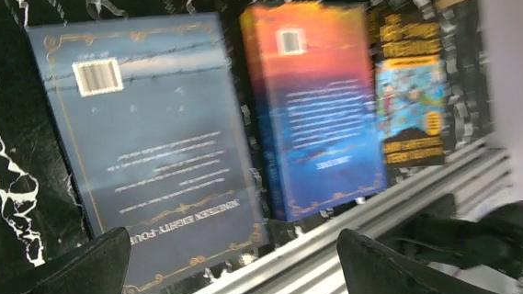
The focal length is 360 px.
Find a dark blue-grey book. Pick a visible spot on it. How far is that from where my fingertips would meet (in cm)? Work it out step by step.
Where the fingertips would meet: pixel (236, 239), depth ≈ 14.9 cm
Dark blue-grey book: pixel (141, 92), depth ≈ 27.6 cm
Ahead = object depth - fingertip depth = 27.6 - 14.9 = 12.7 cm
Right of the fingertips ≈ -7.5 cm
Down from the fingertips ≈ -9.7 cm
Distance = √(ahead² + right² + down²) = √(12.7² + (-7.5)² + (-9.7)²) = 17.7 cm
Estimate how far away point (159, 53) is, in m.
0.281
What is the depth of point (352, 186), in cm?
39.7
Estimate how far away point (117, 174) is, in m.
0.272
